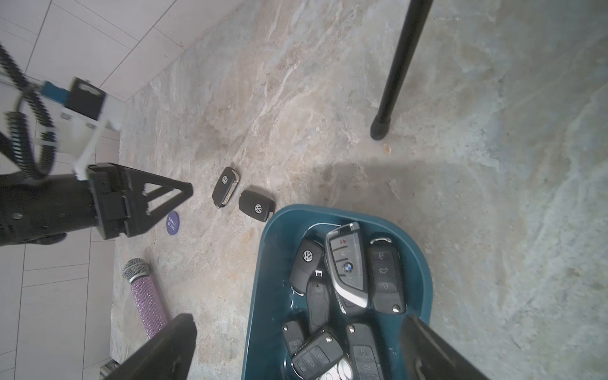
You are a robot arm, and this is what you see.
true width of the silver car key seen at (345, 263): 3.8 cm
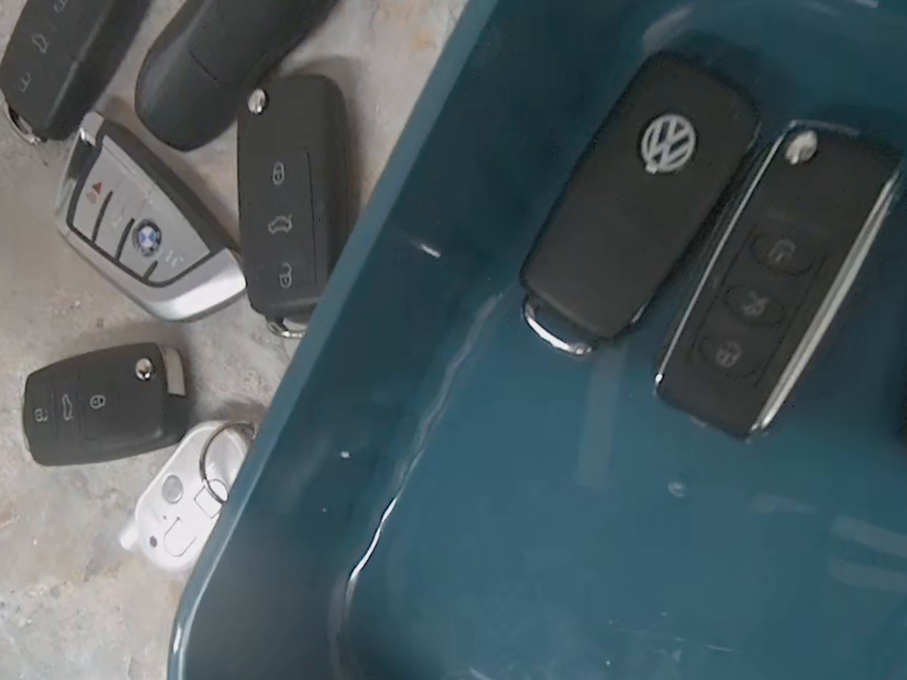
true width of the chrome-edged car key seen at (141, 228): 4.2 cm
